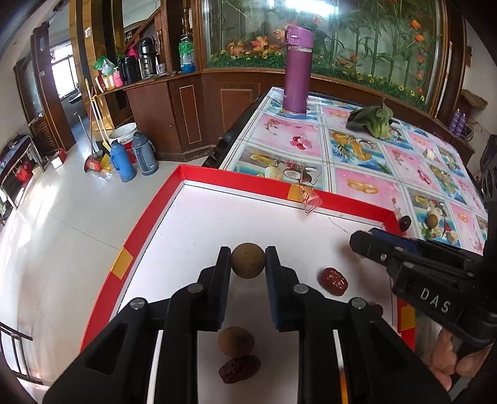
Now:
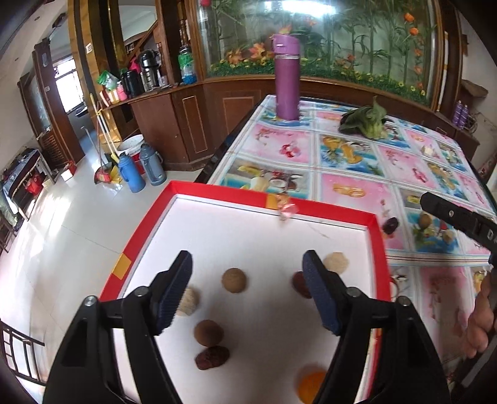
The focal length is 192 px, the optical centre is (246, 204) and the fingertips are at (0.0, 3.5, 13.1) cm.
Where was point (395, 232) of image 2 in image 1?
[408, 229]
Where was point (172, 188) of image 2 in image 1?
[180, 173]
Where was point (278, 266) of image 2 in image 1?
[303, 261]
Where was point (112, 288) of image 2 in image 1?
[111, 289]
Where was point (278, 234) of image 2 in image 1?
[300, 228]
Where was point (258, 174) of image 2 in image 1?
[272, 164]
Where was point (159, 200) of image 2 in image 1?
[165, 186]
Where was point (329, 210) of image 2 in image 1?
[351, 205]
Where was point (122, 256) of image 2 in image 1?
[123, 251]
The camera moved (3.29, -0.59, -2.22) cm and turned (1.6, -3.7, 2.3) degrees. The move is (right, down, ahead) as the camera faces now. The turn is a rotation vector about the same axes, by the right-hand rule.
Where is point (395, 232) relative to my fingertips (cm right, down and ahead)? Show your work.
In image 1: (408, 229)
Lens distortion: too large to triangulate
Depth by eye ≈ 19.9 cm
Right of the camera ≈ 20.3 cm
Down from the camera ≈ 3.7 cm
From the fingertips = (right, down, depth) − fingertips = (20.3, 3.7, 19.9) − (0.0, 3.5, 13.1) = (20.3, 0.2, 6.8) cm
Would the fingertips close on that exact spot? no
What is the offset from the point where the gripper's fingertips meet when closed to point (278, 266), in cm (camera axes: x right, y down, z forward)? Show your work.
In image 1: (303, 261)
Lens distortion: small
With the camera's turn undone = (303, 261) rotated by (-1.6, 3.7, -2.3) degrees = (320, 266)
Shift in x = 320 − 278 = 42 px
Pixels from centre = 320 − 246 = 74 px
Depth = (focal length × move right − pixels from centre × move ahead) / shift = (192 × 3.29 − 74 × (-2.22)) / 42 = (631.68 − (-164.28)) / 42 = 795.96 / 42 = 19.0 cm
Right of the camera ≈ 3.3 cm
Down from the camera ≈ 6.4 cm
From the fingertips = (right, down, depth) − fingertips = (3.3, 6.4, 19.0) − (0.0, 3.5, 13.1) = (3.3, 2.9, 5.9) cm
Would the fingertips close on that exact spot? no
